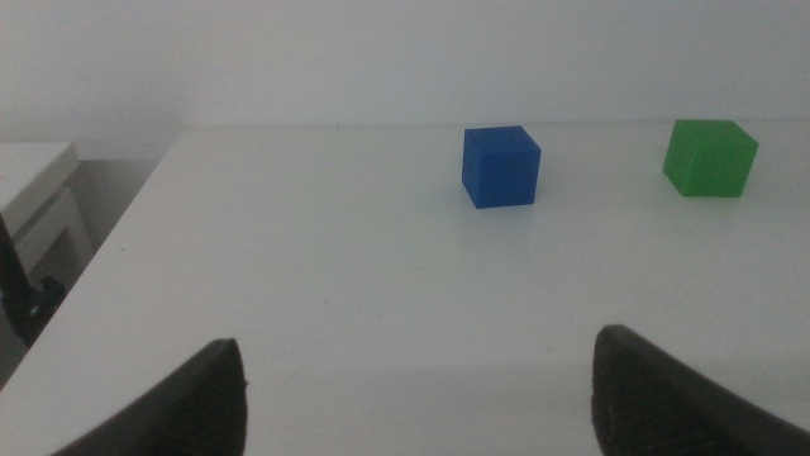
If a tool sweeps the blue cube at (501,165) rightward in the camera image, does the blue cube at (501,165) get closer to the green cube at (711,157)? Answer in JSON.

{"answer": "yes"}

Suppose the green cube at (711,157) is centered in the frame; which way should the camera turn to center the blue cube at (501,165) instead, right or left? Answer in JSON.

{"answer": "left"}

